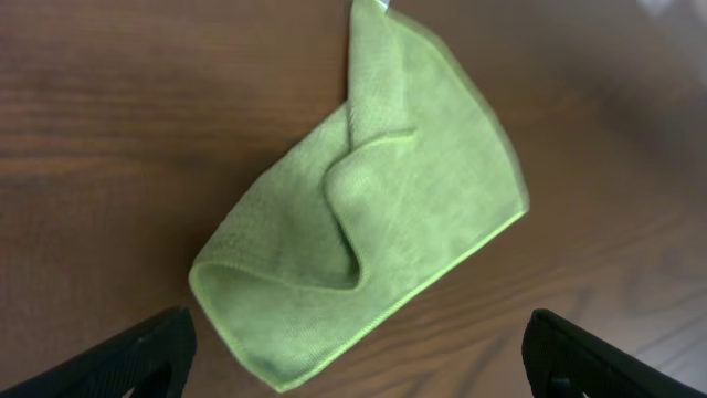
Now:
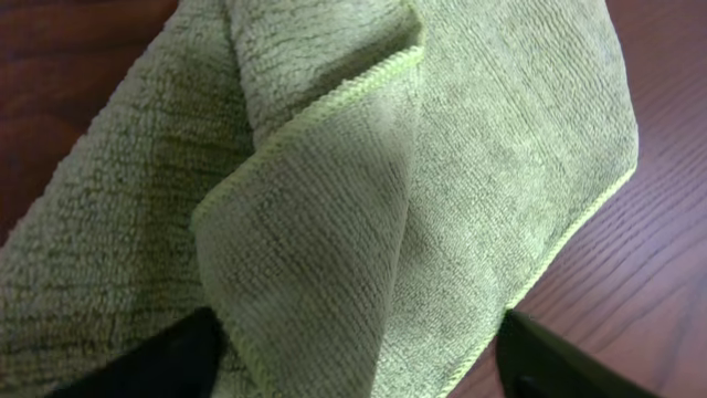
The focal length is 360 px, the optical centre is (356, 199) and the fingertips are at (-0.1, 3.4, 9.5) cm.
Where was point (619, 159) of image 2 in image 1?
[516, 205]
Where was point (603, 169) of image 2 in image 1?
[508, 209]
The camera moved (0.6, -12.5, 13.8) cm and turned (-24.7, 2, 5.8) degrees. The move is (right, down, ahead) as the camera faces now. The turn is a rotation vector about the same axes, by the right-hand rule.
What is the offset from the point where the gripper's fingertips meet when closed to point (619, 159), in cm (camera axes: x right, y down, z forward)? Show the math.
Same point in image 1: (516, 205)
Lens distortion: small
Without the rotation = (516, 205) rotated by (24.7, -2, -5.8) degrees = (508, 24)
Shift in y = 24 - 159 = -135 px
Pixels from centre = 24 - 199 = -175 px
Depth = (focal length · move down - pixels from centre · move ahead) / shift = (360 · (-12.5) - (-175) · 13.8) / (-135) = (-4500 - (-2415)) / (-135) = -2085 / (-135) = 15.4 cm
Right of the camera = (x - centre x) · depth / focal length = (619 - 356) · 15.4 / 360 = 11.3 cm
Down from the camera = (y - centre y) · depth / focal length = (159 - 199) · 15.4 / 360 = -1.7 cm
From the fingertips = (right, down, depth) - fingertips = (11.3, -1.7, 15.4) - (-0.1, 3.4, 9.5) = (11.4, -5.1, 5.9) cm
Between the fingers? no
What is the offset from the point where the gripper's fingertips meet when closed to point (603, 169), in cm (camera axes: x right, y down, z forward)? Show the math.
Same point in image 1: (508, 209)
Lens distortion: small
Without the rotation = (508, 209) rotated by (24.7, -2, -5.8) degrees = (499, 30)
Shift in y = 30 - 169 = -139 px
Pixels from centre = 30 - 199 = -169 px
Depth = (focal length · move down - pixels from centre · move ahead) / shift = (360 · (-12.5) - (-169) · 13.8) / (-139) = (-4500 - (-2332.2)) / (-139) = -2167.8 / (-139) = 15.6 cm
Right of the camera ≈ 10.9 cm
Down from the camera ≈ -1.3 cm
From the fingertips = (right, down, depth) - fingertips = (10.9, -1.3, 15.6) - (-0.1, 3.4, 9.5) = (11.0, -4.7, 6.1) cm
Between the fingers? no
